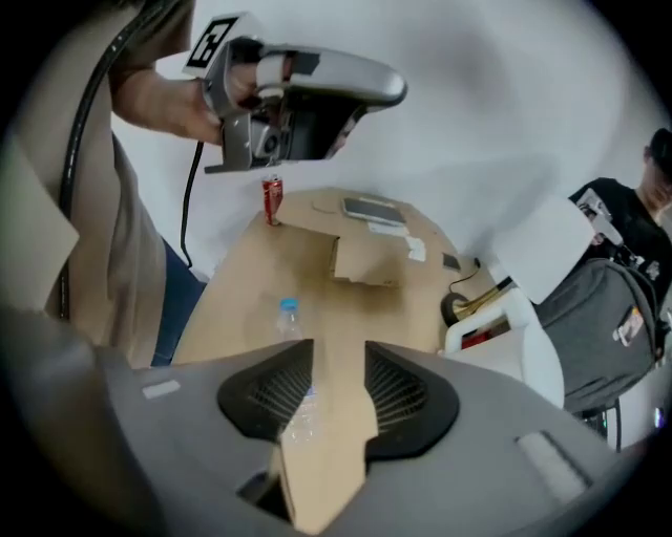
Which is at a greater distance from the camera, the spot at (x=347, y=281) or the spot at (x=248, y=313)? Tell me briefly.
The spot at (x=347, y=281) sits farther back.
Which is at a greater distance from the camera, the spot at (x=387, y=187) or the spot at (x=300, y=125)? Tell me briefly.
The spot at (x=387, y=187) sits farther back.
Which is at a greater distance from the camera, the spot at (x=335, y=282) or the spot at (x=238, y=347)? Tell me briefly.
The spot at (x=335, y=282) sits farther back.
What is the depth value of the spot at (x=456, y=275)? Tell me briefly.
Close to 53.1 centimetres.
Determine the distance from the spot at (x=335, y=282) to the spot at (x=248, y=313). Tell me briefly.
My estimate is 21.3 centimetres.
